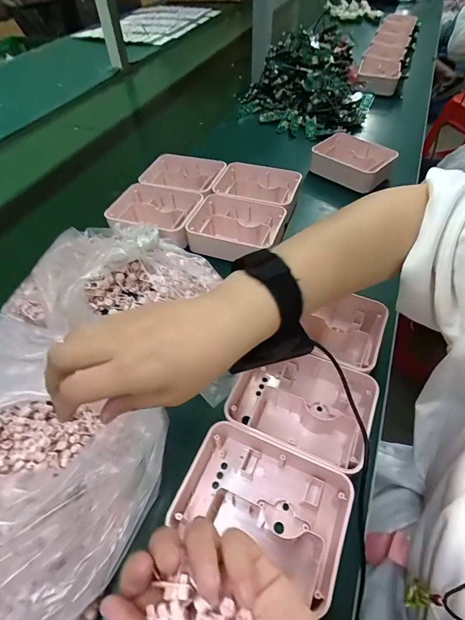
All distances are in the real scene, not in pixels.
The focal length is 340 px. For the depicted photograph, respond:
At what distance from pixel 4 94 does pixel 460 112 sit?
143.0 centimetres

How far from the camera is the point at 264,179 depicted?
0.573 m

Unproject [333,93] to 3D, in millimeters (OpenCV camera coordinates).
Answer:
(214, -458, 710)

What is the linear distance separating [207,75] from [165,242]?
741 mm

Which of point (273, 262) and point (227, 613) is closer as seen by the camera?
point (227, 613)

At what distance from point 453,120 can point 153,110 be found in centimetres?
107.4

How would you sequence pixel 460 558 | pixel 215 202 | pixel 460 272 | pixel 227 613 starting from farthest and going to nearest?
pixel 215 202
pixel 460 272
pixel 460 558
pixel 227 613

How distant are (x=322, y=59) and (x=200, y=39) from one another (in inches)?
29.07

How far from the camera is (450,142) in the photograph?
5.015ft

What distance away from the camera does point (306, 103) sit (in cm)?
72.6

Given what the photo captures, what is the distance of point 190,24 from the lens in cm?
114.4

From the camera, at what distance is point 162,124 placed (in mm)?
1153

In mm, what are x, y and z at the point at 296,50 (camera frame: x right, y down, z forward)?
(146, -588, 761)

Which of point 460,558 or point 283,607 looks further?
point 460,558

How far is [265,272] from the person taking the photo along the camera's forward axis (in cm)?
23.2

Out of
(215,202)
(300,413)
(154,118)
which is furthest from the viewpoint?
(154,118)

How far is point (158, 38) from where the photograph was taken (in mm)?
1038

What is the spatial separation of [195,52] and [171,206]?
114.8cm

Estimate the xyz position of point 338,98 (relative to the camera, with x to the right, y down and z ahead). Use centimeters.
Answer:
(22.7, -45.4, 72.0)

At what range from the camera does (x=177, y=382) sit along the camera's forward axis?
20.5cm

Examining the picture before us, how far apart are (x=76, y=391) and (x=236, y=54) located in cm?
92.1

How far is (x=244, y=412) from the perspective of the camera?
34.9cm

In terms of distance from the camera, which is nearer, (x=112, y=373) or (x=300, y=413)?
(x=112, y=373)
